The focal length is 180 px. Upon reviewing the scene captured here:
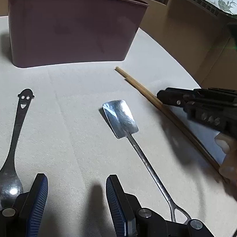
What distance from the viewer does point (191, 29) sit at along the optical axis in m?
0.603

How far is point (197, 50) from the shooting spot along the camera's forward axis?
28.60 inches

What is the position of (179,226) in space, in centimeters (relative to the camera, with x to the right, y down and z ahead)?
(3.4, 5.2, 7.4)

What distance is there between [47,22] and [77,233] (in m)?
0.209

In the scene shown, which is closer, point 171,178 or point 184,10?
point 171,178

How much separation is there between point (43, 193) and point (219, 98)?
0.721 ft

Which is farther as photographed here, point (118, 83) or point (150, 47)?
point (150, 47)

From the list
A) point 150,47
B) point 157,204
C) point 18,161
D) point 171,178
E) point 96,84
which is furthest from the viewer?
point 150,47

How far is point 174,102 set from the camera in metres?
0.219

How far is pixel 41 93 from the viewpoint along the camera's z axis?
18.2 cm

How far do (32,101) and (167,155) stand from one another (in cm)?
15.9

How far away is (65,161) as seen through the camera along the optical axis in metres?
0.144

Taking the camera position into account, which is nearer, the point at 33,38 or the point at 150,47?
the point at 33,38

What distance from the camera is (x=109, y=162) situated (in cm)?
15.9

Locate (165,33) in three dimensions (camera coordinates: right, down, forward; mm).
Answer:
(181, -297, 570)

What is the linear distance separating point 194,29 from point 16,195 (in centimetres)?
76.2

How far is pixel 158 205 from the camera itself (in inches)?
5.87

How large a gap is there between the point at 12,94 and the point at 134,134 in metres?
0.141

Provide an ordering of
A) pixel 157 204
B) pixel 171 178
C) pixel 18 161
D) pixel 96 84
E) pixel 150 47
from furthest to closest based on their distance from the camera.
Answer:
pixel 150 47 → pixel 96 84 → pixel 171 178 → pixel 157 204 → pixel 18 161

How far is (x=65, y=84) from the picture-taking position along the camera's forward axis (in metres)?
0.204

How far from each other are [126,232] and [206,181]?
16.3cm

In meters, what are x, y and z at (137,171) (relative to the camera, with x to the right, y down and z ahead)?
(0.019, 0.049, 0.164)

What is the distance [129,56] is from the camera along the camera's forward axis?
30.4cm
